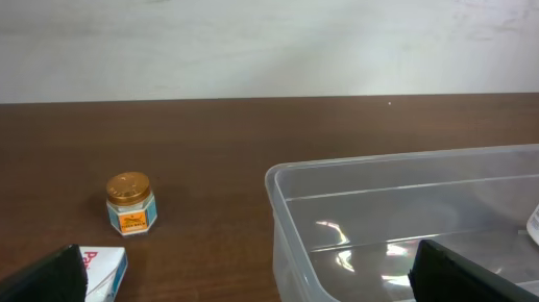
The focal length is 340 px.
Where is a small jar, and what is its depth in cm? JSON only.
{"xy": [131, 201], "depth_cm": 30.5}
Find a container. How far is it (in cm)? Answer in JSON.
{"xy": [359, 206], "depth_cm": 29.6}
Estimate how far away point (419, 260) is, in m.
0.093
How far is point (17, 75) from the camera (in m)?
0.551
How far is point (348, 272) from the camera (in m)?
0.297
